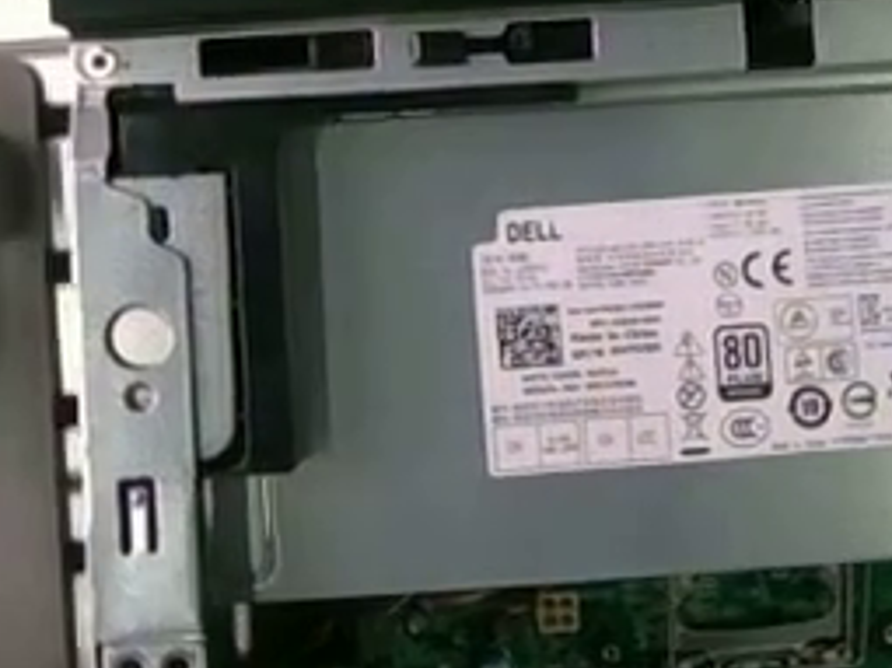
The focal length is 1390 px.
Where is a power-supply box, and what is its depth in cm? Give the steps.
Pixel: (659, 347)
Edges: (634, 99), (661, 571)
Size in pixels = √((661 - 634)² + (571 - 99)²) = 473 px
Physical size ≈ 7.5 cm
Distance from the camera = focal length · physical size / size in pixels = 1390 · 7.5 / 473 = 22.0 cm
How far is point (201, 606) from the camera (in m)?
0.205
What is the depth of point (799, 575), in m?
0.359
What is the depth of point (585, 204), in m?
0.221
